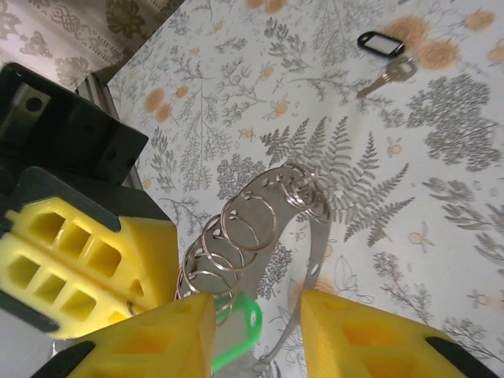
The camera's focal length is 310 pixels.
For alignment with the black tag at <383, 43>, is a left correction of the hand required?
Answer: No.
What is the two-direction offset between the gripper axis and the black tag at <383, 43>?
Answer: Right by 0.121 m; up by 0.074 m.
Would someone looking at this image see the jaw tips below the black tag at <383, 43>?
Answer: Yes.
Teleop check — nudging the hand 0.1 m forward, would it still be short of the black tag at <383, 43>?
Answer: Yes.
